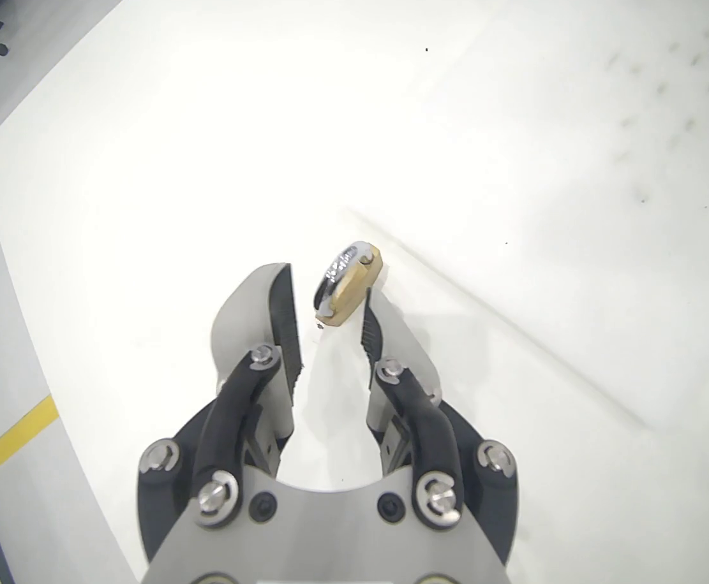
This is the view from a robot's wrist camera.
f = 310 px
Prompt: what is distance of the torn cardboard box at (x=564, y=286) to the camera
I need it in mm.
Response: No torn cardboard box in this image.

Prompt: Point to a white table, then give the depth in mm.
Response: (x=510, y=119), 173 millimeters

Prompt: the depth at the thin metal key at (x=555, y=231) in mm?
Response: No thin metal key visible.

Prompt: If I'm looking through this camera, how far away is point (x=626, y=279) in mm?
Response: 157 millimeters.

Prompt: Is there a small brass padlock in this image? True or false?
Response: True.

